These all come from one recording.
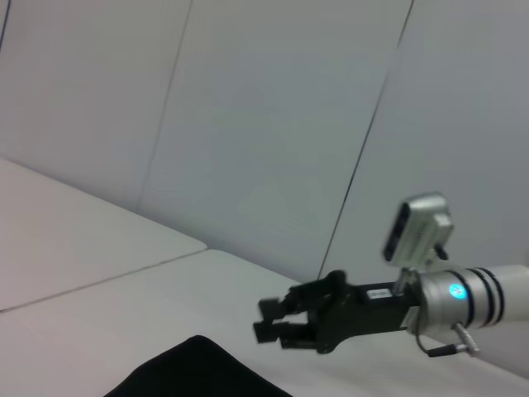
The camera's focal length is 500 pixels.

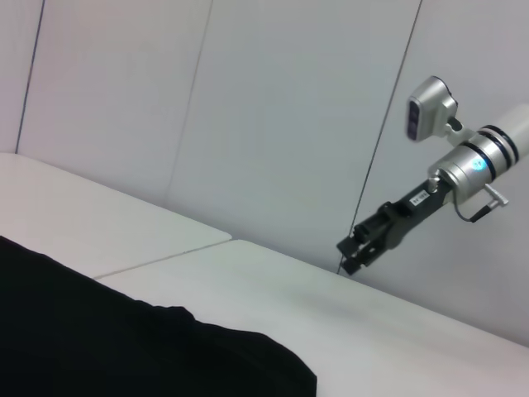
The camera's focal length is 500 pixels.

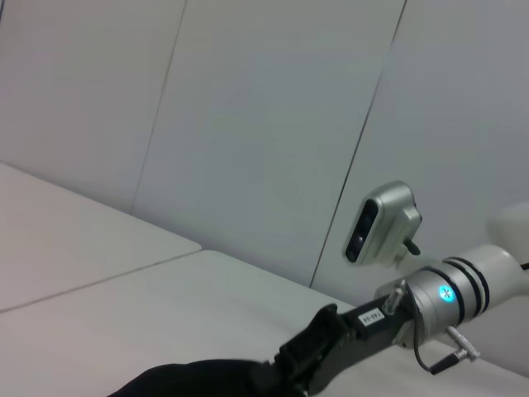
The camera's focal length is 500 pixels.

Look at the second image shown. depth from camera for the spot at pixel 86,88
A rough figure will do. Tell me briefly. Looks like 40 inches.
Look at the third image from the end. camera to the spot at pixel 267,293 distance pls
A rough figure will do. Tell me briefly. Looks like 29 inches.
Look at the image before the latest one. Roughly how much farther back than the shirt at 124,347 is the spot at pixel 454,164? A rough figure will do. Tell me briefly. The spot at pixel 454,164 sits 7 inches further back.
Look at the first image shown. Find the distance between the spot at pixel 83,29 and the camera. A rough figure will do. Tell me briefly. The depth is 37 inches.
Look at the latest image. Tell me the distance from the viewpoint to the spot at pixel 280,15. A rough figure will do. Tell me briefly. 32 inches from the camera.
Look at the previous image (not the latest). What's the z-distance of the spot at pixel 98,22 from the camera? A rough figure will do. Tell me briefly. Looks like 39 inches.
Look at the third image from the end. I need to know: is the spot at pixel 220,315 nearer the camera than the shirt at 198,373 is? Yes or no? No
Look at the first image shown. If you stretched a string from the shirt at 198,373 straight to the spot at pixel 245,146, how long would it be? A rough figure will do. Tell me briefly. Approximately 19 inches.
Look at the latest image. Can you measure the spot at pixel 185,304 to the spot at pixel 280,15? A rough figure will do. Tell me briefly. Roughly 19 inches in a straight line.
